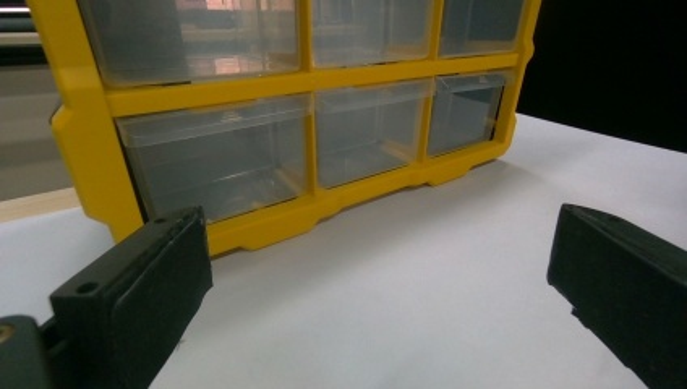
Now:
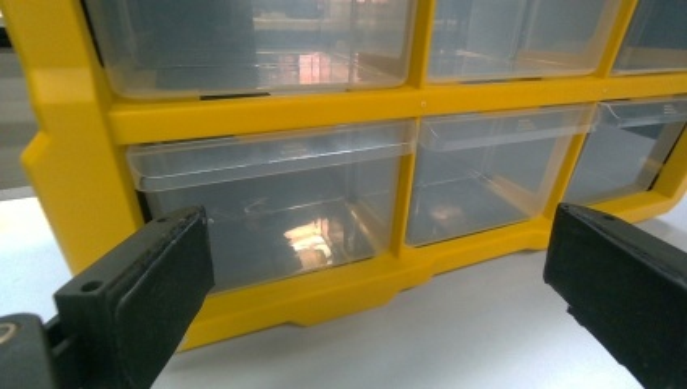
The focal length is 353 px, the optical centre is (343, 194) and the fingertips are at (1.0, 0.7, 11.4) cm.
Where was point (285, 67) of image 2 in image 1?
[216, 64]
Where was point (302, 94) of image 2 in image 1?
[229, 79]
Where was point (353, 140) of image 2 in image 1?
[269, 108]
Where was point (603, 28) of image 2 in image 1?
[427, 27]
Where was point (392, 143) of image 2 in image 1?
[296, 108]
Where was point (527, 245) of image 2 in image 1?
[408, 183]
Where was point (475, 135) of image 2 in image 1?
[353, 101]
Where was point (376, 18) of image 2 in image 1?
[278, 25]
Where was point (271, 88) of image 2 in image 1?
[208, 77]
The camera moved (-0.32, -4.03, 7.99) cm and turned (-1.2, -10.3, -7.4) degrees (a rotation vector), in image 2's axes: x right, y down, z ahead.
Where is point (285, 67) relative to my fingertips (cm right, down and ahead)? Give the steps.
Same point in image 1: (216, 64)
Lens distortion: small, but the point shifts too little to triangulate reliably
Depth ~ 13.8 cm
Right of the camera = (x - centre x) * depth / focal length = (285 - 343) * 13.8 / 353 = -2.3 cm
Down from the camera = (y - centre y) * depth / focal length = (67 - 194) * 13.8 / 353 = -5.0 cm
Offset = (right, down, depth) - fingertips = (-2.3, -5.0, 13.8) - (1.0, 0.7, 11.4) = (-3.3, -5.7, 2.4) cm
If I closed now, would that point be between the fingertips? no
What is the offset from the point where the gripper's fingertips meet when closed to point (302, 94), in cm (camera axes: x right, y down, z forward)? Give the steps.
Same point in image 1: (229, 79)
Lens distortion: small
Corrected for the turn = (229, 79) rotated by (1.2, 10.3, 7.4) degrees = (311, 66)
Disparity in y = 66 - 94 = -28 px
Pixels from centre = 66 - 194 = -128 px
Depth = (focal length * move down - pixels from centre * move ahead) / disparity = (353 * (-4.03) - (-128) * 7.99) / (-28) = (-1422.59 - (-1022.72)) / (-28) = -399.87 / (-28) = 14.3 cm
Right of the camera = (x - centre x) * depth / focal length = (302 - 343) * 14.3 / 353 = -1.7 cm
Down from the camera = (y - centre y) * depth / focal length = (94 - 194) * 14.3 / 353 = -4.1 cm
Offset = (right, down, depth) - fingertips = (-1.7, -4.1, 14.3) - (1.0, 0.7, 11.4) = (-2.7, -4.8, 2.9) cm
If I closed now, would that point be between the fingertips? no
